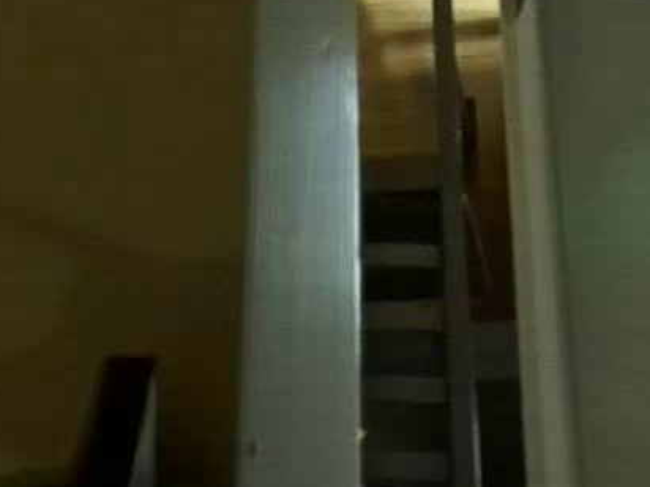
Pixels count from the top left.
The photo places the surface at (149, 84) at a depth of 0.180 m.
Looking at the surface at (155, 315) and the surface at (597, 399), the one further back is the surface at (597, 399).
The estimated distance from the surface at (149, 84) to the surface at (597, 399) is 0.431 m.
The real-world distance between the surface at (590, 393) and the surface at (627, 483) is approximately 0.047 m.
In camera coordinates, the surface at (434, 260) has a depth of 2.070 m.
From where the picture was taken, the surface at (627, 483) is about 0.548 m away.
The surface at (590, 393) lies at roughly 0.570 m from the camera.
The z-distance from the camera to the surface at (379, 101) is 2.280 m.
